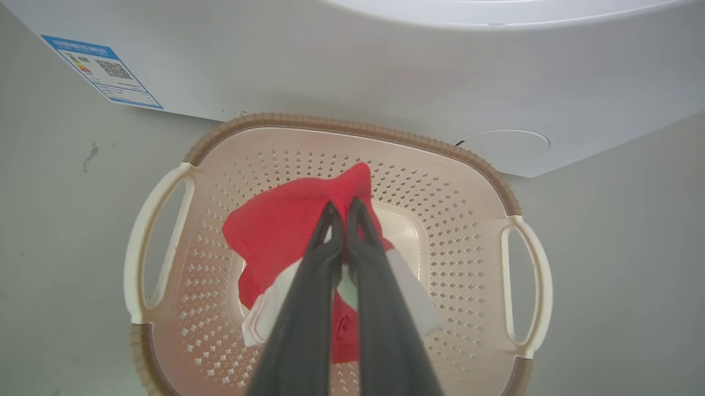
### Compute the depth of the surface at 561,66 in camera coordinates. Use cm. Roughly is fine. Answer in JSON.
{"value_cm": 20}

### Which lies at the greater depth: the surface at 559,245 or the surface at 160,335? Answer in JSON.
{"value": "surface at 559,245"}

### What's the z-distance of the surface at 120,194 from the camera? Use cm. Roughly is fine. Answer in JSON.
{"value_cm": 35}

### Need depth of the surface at 390,141 from the camera. Use cm. Roughly is fine. Answer in JSON.
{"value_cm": 27}

### Say whether the surface at 185,303 is located less than 17 cm from the camera that shot this. Answer in JSON.
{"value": false}

